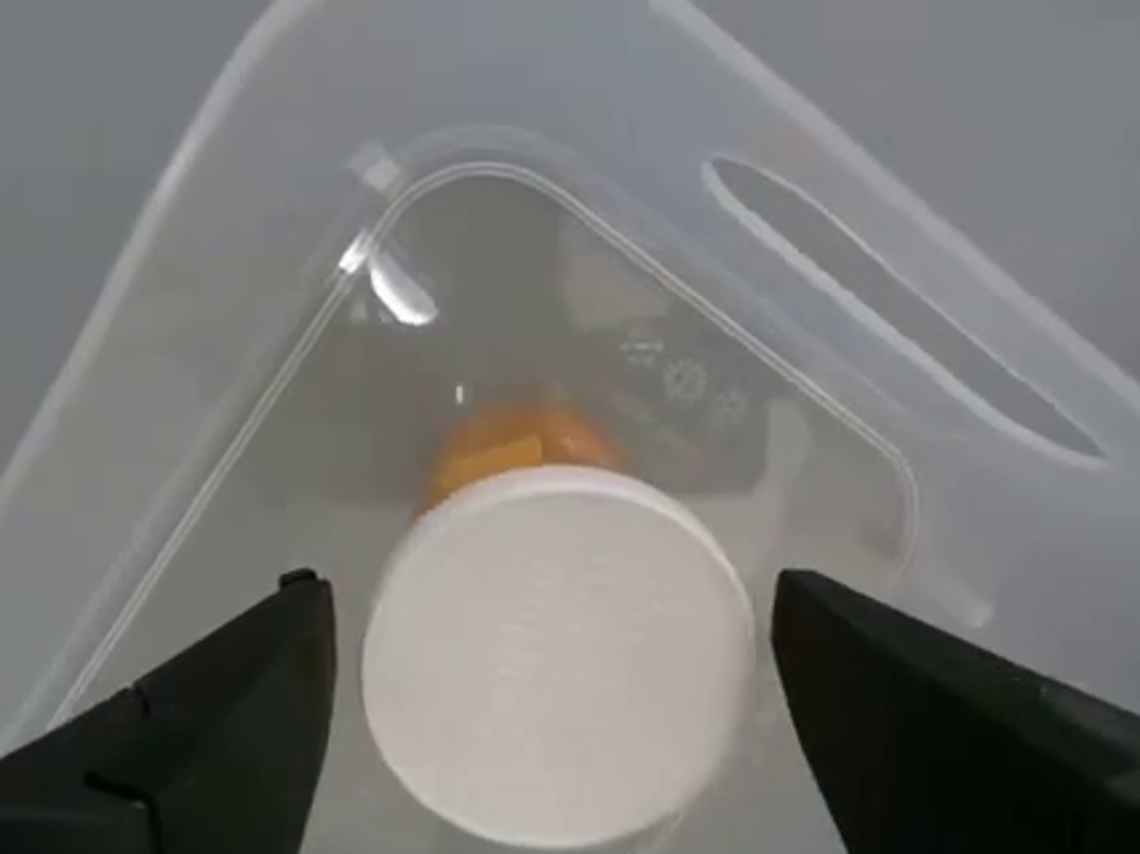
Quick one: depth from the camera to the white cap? Approx. 3.8 inches
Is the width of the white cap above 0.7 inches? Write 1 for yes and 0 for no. 1
